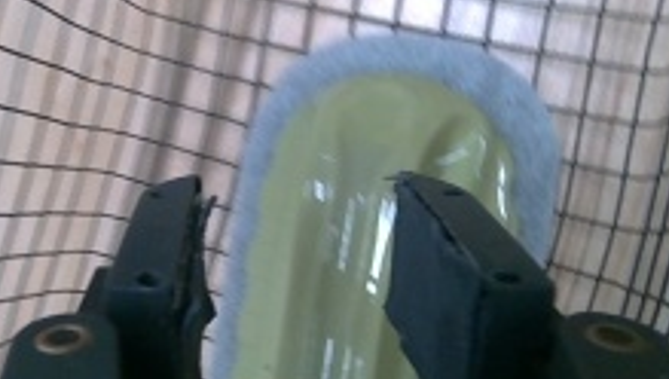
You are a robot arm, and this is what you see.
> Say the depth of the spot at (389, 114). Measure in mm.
About 159 mm
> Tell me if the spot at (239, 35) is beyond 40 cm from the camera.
No
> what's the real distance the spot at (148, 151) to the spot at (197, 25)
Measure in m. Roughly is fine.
About 0.04 m
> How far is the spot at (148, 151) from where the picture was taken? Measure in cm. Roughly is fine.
About 21 cm
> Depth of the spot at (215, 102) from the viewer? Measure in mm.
About 203 mm
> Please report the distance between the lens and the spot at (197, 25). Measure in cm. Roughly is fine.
About 21 cm
